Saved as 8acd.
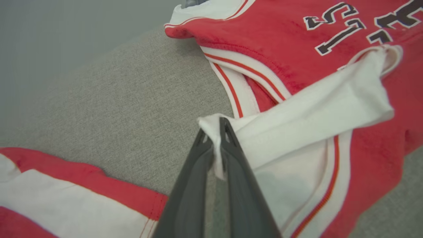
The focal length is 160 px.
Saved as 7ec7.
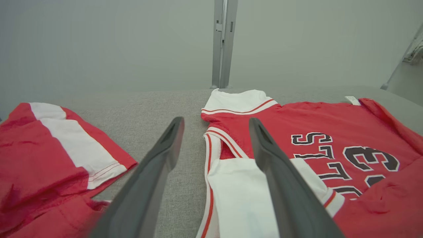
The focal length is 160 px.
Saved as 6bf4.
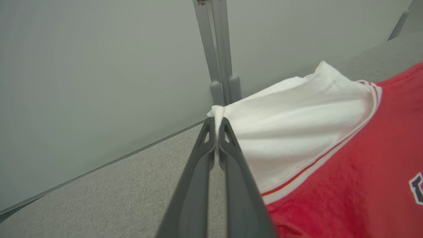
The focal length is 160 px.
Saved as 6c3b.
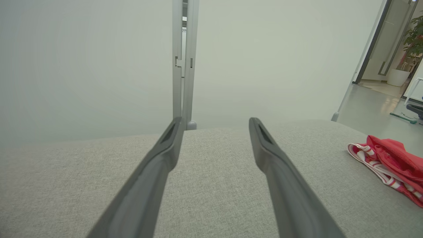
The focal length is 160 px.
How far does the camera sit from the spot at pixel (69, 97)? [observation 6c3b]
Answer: Approx. 20.8in
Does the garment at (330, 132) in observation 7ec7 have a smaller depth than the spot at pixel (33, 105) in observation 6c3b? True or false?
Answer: True
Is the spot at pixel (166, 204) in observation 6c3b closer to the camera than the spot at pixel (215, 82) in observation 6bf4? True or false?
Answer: True
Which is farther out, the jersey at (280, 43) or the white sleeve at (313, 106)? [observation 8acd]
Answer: The jersey
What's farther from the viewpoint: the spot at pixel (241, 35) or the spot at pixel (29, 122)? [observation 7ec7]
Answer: The spot at pixel (241, 35)
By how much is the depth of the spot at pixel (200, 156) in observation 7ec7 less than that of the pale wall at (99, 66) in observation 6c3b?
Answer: 11.5in
